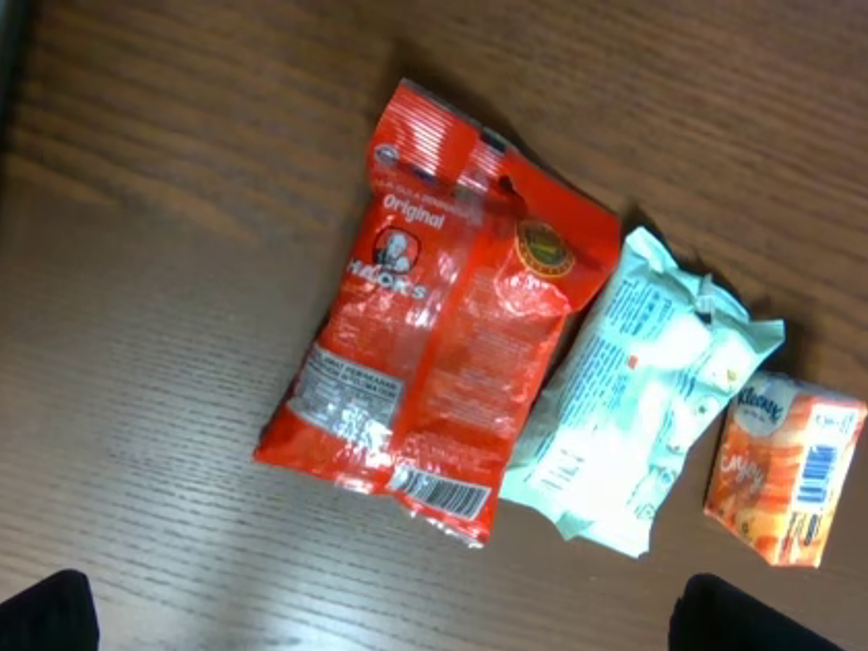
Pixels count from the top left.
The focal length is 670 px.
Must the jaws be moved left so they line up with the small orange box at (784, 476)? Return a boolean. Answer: False
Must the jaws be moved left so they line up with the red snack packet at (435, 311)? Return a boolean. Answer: False
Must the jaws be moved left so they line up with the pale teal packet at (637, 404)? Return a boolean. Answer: False
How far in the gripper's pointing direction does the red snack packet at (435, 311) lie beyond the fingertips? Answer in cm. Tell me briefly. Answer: Close to 17.7 cm.
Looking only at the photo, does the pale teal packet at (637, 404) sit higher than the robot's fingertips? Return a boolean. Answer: True.
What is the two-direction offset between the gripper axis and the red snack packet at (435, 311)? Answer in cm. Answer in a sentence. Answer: Shift 2.3 cm right and 2.2 cm down.
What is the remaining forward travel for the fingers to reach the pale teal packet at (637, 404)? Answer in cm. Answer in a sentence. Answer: It's 17.9 cm.
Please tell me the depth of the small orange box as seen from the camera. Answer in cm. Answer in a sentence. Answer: I'd say 27.5 cm.
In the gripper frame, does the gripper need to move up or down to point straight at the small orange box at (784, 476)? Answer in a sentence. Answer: Shift down.
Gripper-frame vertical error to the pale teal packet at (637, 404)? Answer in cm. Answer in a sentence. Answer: Shift 6.5 cm down.
